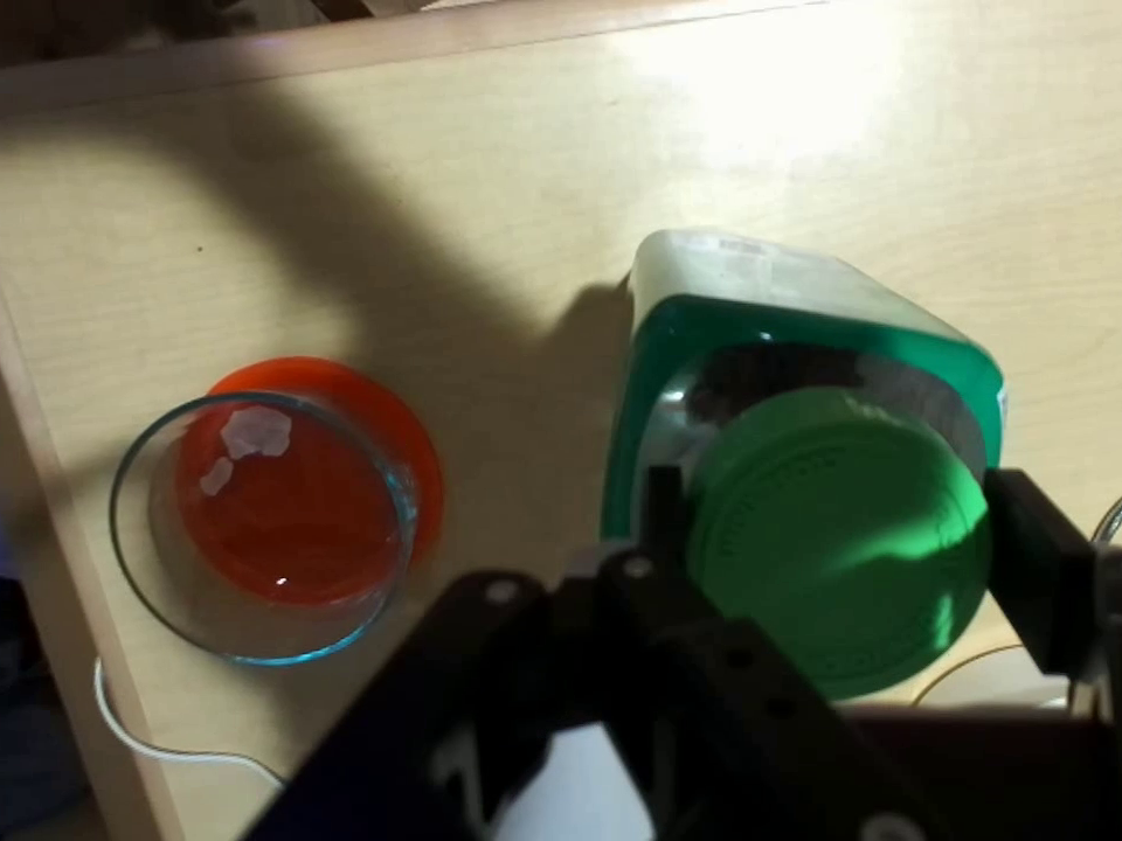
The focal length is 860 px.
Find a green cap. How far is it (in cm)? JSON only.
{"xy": [840, 523], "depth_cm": 14.5}
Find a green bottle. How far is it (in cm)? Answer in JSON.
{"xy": [815, 398], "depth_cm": 15.5}
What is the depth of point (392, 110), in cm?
46.9
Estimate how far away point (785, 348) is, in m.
0.177
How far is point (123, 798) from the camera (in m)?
0.629
